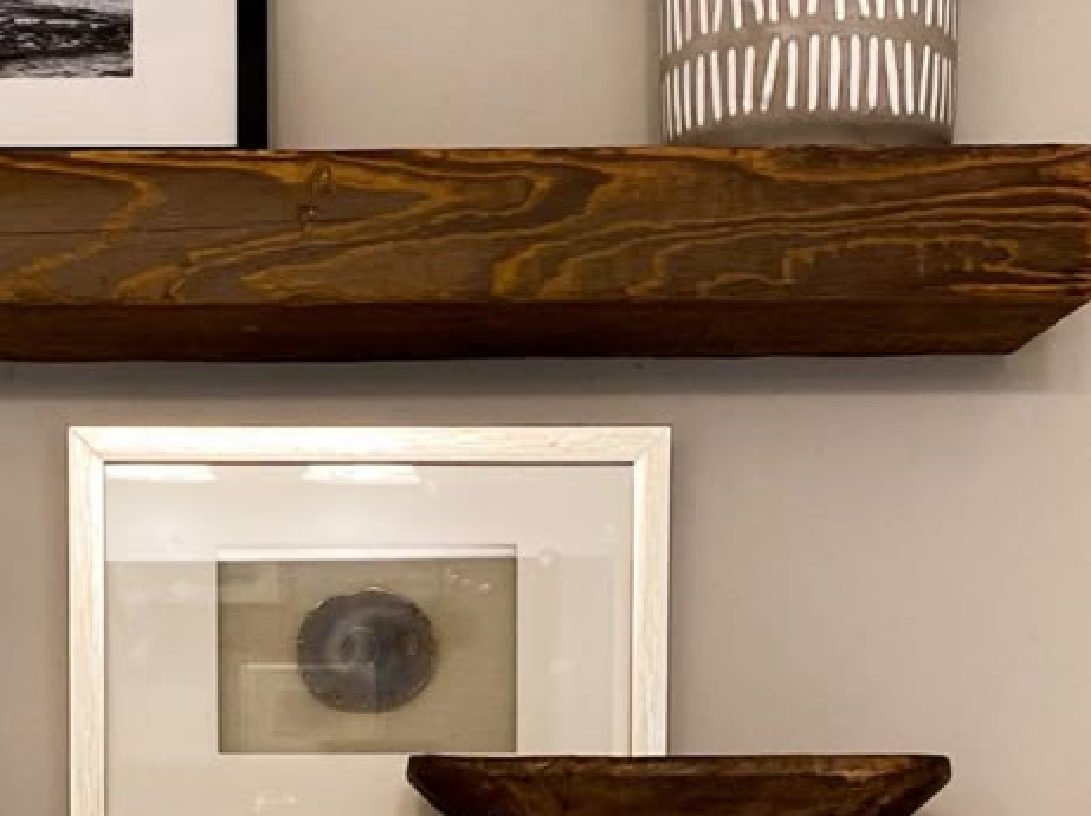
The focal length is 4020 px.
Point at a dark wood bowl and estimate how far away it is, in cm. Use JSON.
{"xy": [675, 807], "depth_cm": 211.1}
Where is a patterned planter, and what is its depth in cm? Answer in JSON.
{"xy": [810, 5], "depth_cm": 212.9}
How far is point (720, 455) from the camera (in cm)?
228.4
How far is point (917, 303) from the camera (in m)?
2.121
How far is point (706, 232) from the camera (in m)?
2.106
